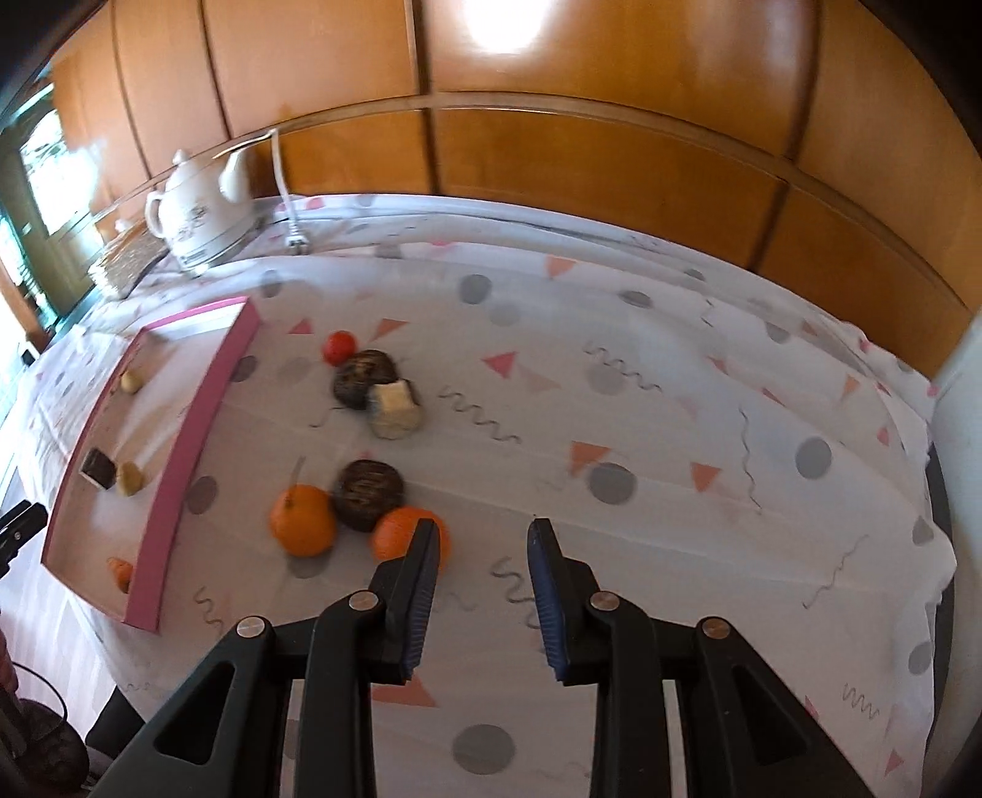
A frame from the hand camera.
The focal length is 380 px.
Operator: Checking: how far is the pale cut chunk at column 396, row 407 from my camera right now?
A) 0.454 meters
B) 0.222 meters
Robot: B)
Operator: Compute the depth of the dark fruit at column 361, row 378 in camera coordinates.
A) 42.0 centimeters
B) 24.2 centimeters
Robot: B)
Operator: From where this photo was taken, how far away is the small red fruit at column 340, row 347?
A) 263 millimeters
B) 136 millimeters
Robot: A)
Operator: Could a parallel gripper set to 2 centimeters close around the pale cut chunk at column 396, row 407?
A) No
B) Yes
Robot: A)
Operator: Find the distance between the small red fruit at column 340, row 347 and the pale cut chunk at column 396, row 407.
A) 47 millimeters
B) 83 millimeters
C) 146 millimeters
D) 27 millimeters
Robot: B)
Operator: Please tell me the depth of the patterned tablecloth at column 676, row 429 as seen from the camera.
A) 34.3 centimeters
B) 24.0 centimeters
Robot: B)
